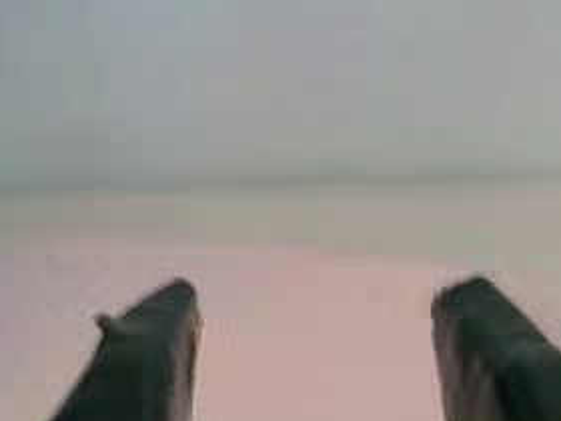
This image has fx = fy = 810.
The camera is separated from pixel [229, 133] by 84.5 centimeters.
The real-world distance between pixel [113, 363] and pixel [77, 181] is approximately 80.7 centimeters.
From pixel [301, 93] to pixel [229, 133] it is 8.5 centimeters.
